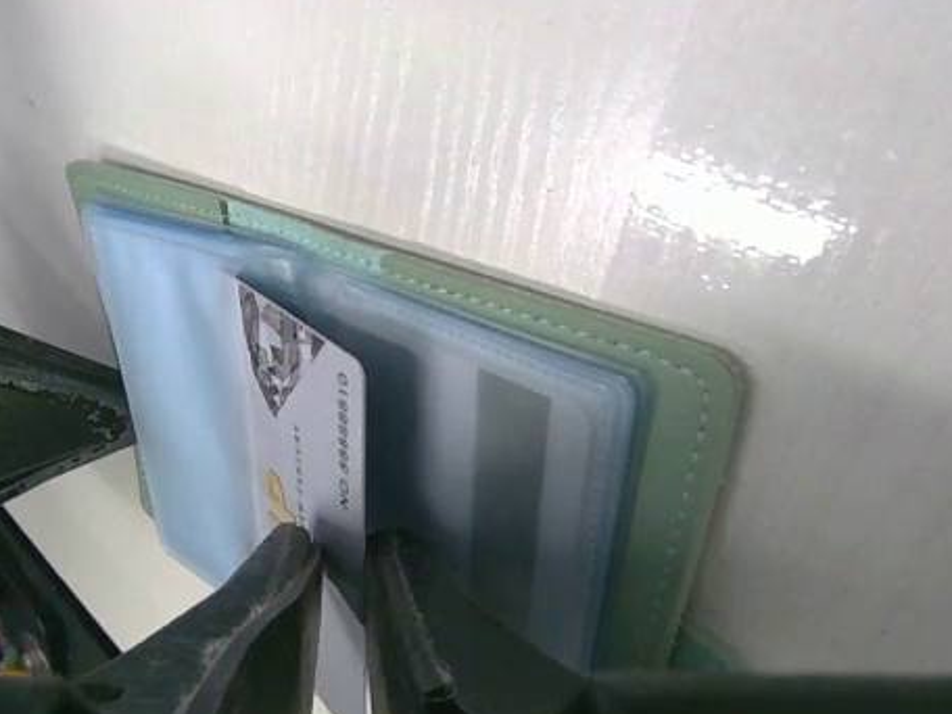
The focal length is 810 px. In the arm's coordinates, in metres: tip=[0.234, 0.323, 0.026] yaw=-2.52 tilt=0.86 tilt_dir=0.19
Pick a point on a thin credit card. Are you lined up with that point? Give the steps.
Thin credit card: at (301, 381)
Spot straight below the gripper: (412, 508)
Gap right in the picture ≈ -0.008 m
Gap up in the picture ≈ 0.032 m
Picture right, in the arm's axes = (cos(yaw), sin(yaw)) = (cos(-2.52), sin(-2.52)) = (-0.813, -0.582)
Picture up, in the arm's axes = (-sin(yaw), cos(yaw)) = (0.582, -0.813)
Move = gap right × picture right + gap up × picture up = -0.008 × (-0.813, -0.582) + 0.032 × (0.582, -0.813) = (0.025, -0.021) m
New position = tip + move = (0.234, 0.323) + (0.025, -0.021) = (0.259, 0.302) m
Length of the move = √(0.025² + (-0.021)²) = 0.033 m
Lined up (within 0.02 m)? 0.033 ≥ 0.02, so no
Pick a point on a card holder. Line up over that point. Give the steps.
Card holder: at (648, 395)
Spot straight below the gripper: (412, 508)
Gap right in the picture ≈ 0.043 m
Gap up in the picture ≈ 0.042 m
Picture right, in the arm's axes = (cos(yaw), sin(yaw)) = (cos(-2.52), sin(-2.52)) = (-0.813, -0.582)
Picture up, in the arm's axes = (-sin(yaw), cos(yaw)) = (0.582, -0.813)
Move = gap right × picture right + gap up × picture up = 0.043 × (-0.813, -0.582) + 0.042 × (0.582, -0.813) = (-0.011, -0.059) m
New position = tip + move = (0.234, 0.323) + (-0.011, -0.059) = (0.223, 0.264) m
Length of the move = √((-0.011)² + (-0.059)²) = 0.060 m
Lined up before moving (within 0.02 m)? 0.060 ≥ 0.02, so no
